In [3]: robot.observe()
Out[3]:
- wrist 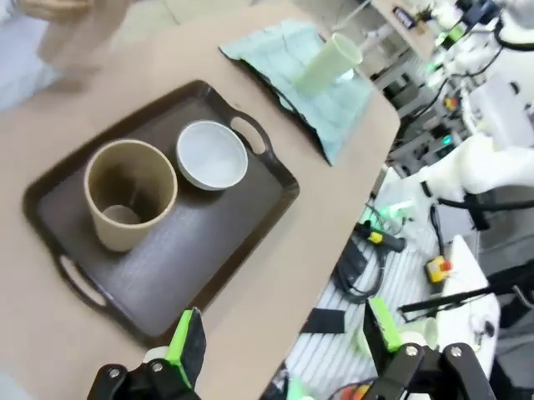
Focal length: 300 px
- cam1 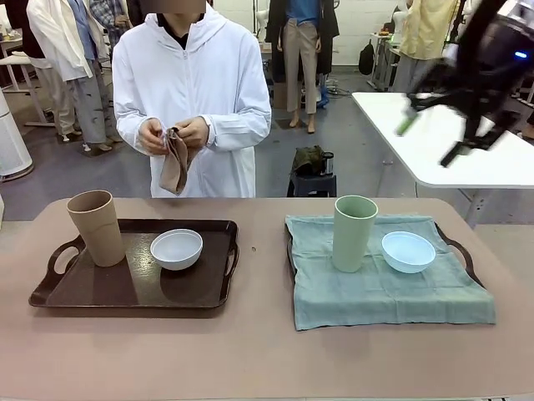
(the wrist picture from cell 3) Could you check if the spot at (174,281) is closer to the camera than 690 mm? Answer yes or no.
yes
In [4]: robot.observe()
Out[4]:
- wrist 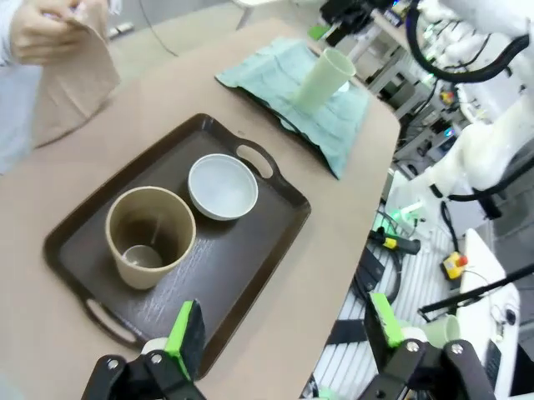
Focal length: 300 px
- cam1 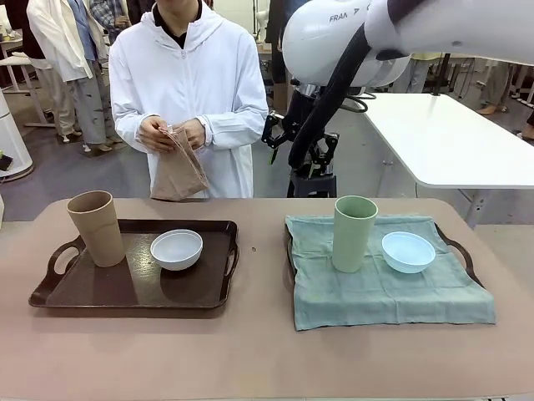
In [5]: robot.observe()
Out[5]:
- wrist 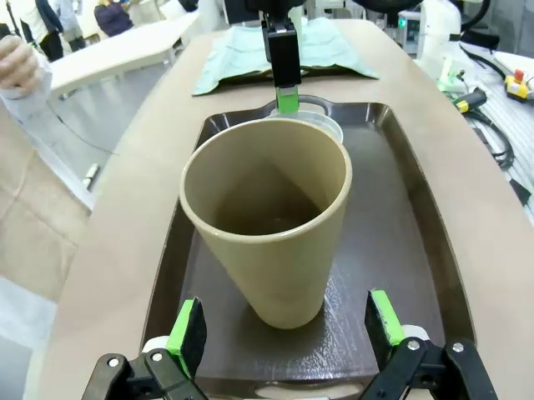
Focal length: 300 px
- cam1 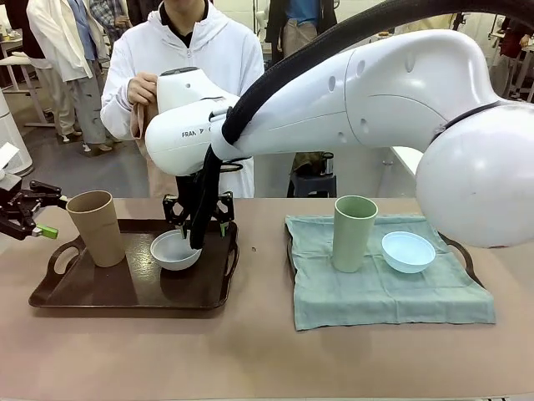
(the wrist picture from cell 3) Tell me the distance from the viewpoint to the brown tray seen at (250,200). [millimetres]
about 518 mm
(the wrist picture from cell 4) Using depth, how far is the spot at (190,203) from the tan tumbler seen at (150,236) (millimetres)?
about 112 mm
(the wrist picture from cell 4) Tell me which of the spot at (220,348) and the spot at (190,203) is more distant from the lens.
the spot at (190,203)
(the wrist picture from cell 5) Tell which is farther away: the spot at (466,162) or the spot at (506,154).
the spot at (506,154)
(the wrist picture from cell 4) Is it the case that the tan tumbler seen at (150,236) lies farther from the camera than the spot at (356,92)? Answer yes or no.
no
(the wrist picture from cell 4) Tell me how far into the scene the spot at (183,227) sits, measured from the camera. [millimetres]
about 319 mm
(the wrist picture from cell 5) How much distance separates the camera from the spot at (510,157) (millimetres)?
about 540 mm
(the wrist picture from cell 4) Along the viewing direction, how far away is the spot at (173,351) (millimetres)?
about 95 mm
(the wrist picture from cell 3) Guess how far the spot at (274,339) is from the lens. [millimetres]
about 454 mm
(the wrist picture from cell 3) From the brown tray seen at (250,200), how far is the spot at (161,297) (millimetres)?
about 222 mm
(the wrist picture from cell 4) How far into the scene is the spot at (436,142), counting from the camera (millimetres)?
about 2714 mm
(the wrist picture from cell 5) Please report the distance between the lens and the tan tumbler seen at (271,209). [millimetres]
about 231 mm
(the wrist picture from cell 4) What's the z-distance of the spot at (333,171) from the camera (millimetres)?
about 684 mm
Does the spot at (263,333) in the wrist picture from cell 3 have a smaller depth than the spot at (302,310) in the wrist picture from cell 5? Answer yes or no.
no
